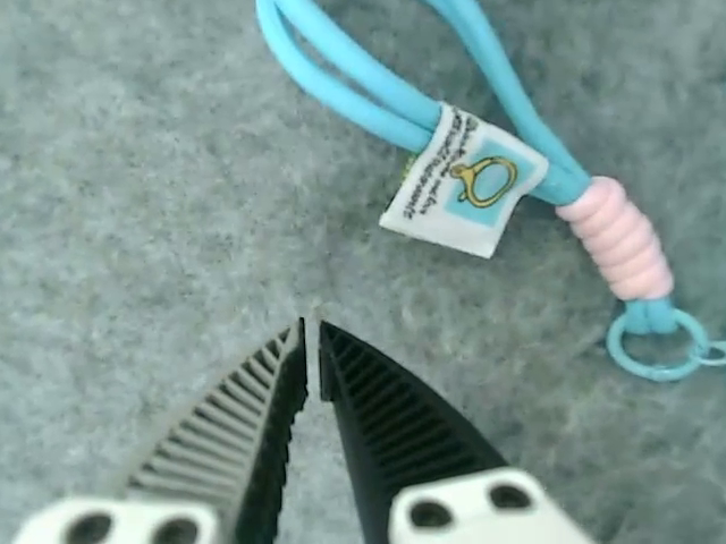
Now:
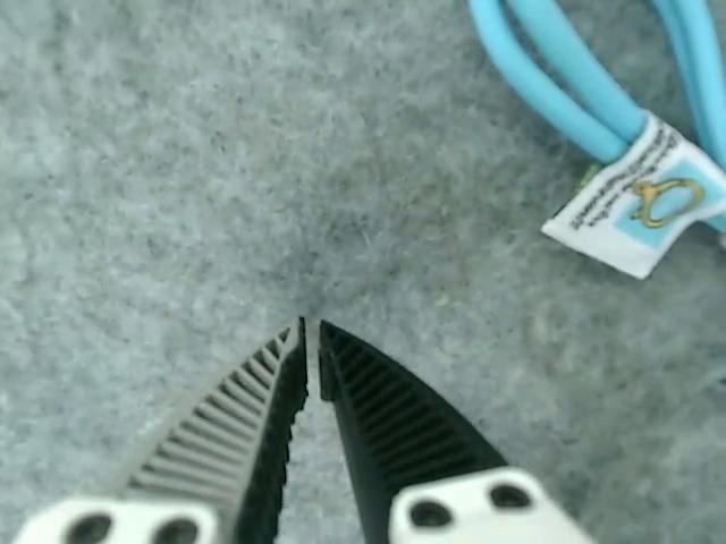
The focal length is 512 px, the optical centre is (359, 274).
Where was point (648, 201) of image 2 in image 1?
[469, 182]
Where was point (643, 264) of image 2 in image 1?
[488, 244]
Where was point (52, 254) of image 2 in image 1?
out of view
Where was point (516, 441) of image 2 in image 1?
hidden
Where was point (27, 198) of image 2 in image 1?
out of view
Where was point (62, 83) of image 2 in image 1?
out of view
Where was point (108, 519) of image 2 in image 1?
on the gripper
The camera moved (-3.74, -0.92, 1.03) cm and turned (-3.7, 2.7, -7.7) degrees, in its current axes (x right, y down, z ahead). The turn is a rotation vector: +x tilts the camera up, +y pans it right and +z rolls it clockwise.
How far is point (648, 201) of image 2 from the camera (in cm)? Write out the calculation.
Match in image 1: (469, 182)
Lens distortion: small
Corrected for the turn = (469, 182) rotated by (3.7, -2.7, 7.7) degrees = (459, 163)
Disparity in x = 459 - 648 = -189 px
Pixels from centre = 459 - 359 = 100 px
Depth = (focal length × move right - pixels from centre × move ahead) / disparity = (512 × (-3.74) - 100 × 1.03) / (-189) = (-1914.88 - 103) / (-189) = -2017.88 / (-189) = 10.7 cm
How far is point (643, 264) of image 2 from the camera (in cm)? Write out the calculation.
Match in image 1: (488, 244)
Lens distortion: small
Corrected for the turn = (488, 244) rotated by (3.7, -2.7, 7.7) degrees = (468, 227)
Disparity in x = 468 - 643 = -175 px
Pixels from centre = 468 - 359 = 109 px
Depth = (focal length × move right - pixels from centre × move ahead) / disparity = (512 × (-3.74) - 109 × 1.03) / (-175) = (-1914.88 - 112.27) / (-175) = -2027.15 / (-175) = 11.6 cm
